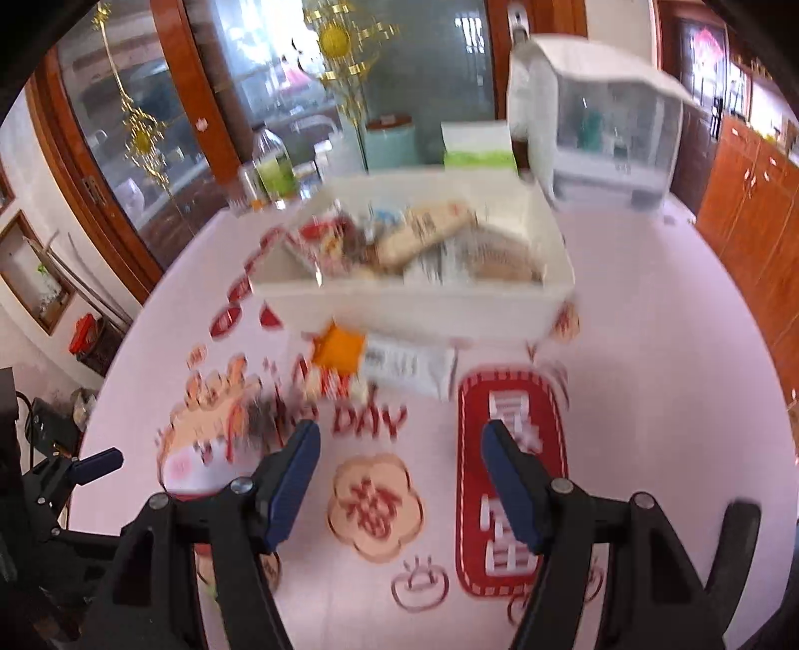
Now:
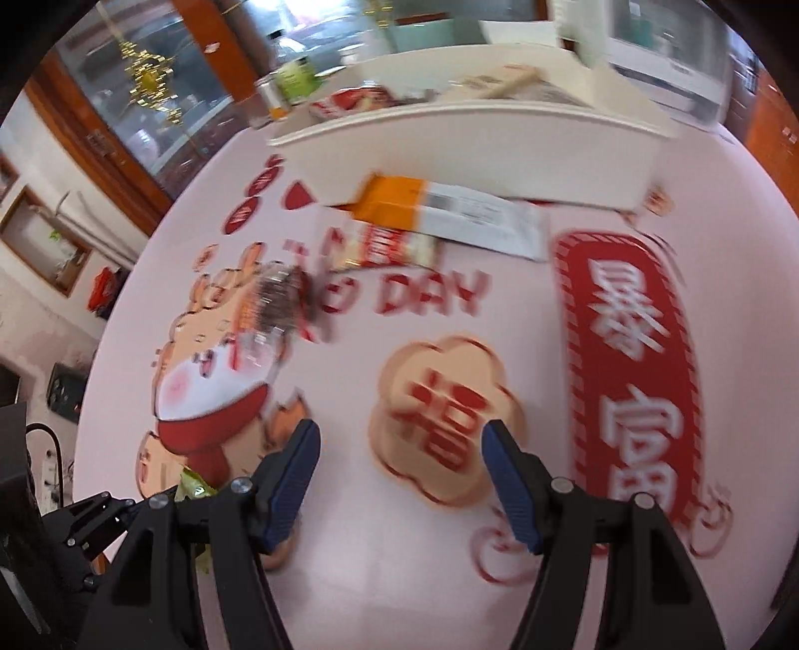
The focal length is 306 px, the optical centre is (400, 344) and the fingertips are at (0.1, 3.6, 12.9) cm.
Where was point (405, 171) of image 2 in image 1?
[354, 319]
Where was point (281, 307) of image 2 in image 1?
[265, 426]
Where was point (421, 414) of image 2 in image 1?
[357, 504]
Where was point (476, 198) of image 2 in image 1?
[404, 351]
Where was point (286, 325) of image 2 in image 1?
[267, 436]
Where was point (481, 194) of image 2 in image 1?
[408, 346]
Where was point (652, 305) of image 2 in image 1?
[535, 427]
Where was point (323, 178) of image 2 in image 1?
[292, 318]
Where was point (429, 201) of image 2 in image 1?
[367, 356]
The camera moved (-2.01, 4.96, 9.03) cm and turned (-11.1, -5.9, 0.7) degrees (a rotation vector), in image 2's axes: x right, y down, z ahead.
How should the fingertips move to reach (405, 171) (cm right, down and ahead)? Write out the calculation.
In image 1: (354, 319)
Lens distortion: too large to triangulate
Depth by eye ≈ 20.3 cm
Right of the camera ≈ 0.3 cm
Down from the camera ≈ -12.9 cm
From the fingertips = (right, down, depth) − fingertips = (0.3, -12.9, 20.3) − (0.1, 3.6, 12.9) = (0.2, -16.5, 7.4) cm
Would the fingertips close on that exact spot? no
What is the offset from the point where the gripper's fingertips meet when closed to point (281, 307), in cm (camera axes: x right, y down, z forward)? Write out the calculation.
In image 1: (265, 426)
Lens distortion: too large to triangulate
Depth by eye ≈ 19.1 cm
Right of the camera ≈ -7.9 cm
Down from the camera ≈ -2.4 cm
From the fingertips = (right, down, depth) − fingertips = (-7.9, -2.4, 19.1) − (0.1, 3.6, 12.9) = (-8.0, -6.0, 6.2) cm
Would the fingertips close on that exact spot? no
